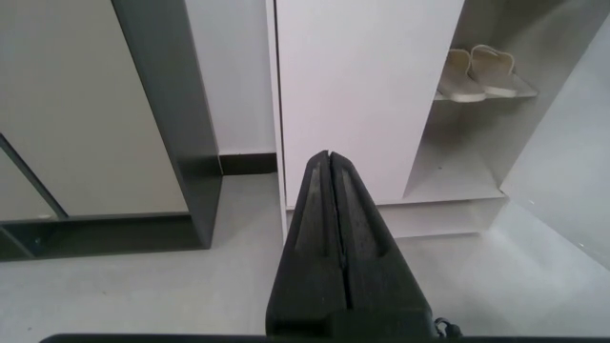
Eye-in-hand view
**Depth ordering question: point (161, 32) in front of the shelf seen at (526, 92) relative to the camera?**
Yes.

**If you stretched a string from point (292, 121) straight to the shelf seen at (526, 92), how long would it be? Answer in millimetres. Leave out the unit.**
469

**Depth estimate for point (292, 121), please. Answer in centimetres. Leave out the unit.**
52

